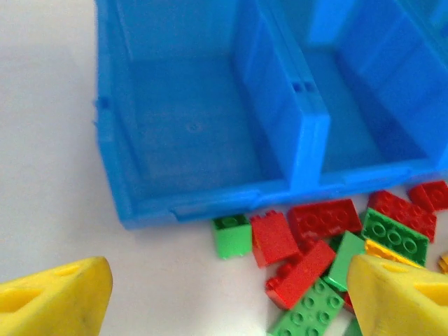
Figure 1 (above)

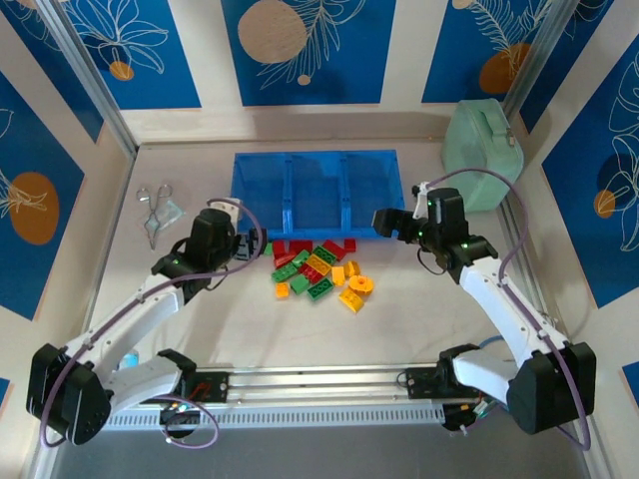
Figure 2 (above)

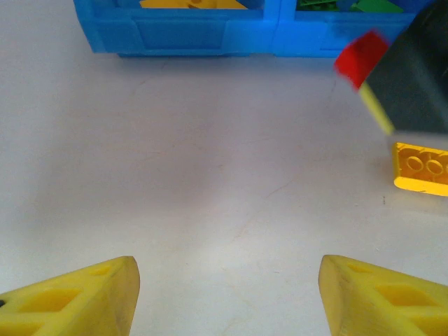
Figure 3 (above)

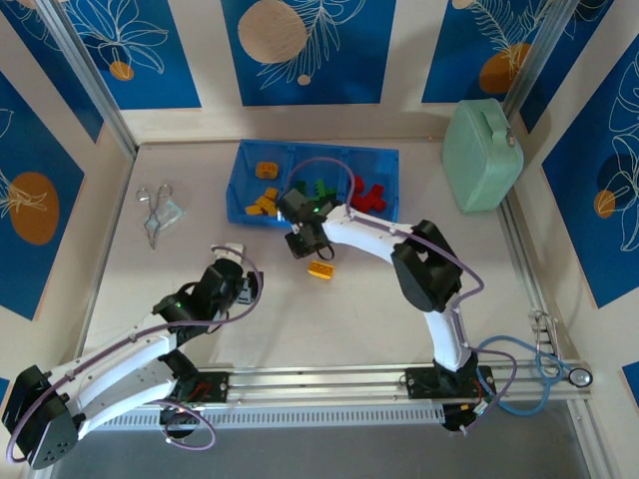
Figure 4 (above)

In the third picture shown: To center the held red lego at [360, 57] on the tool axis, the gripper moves 9.1 cm right and 5.9 cm up.
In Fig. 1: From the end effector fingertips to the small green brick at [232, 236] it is 15.2 cm.
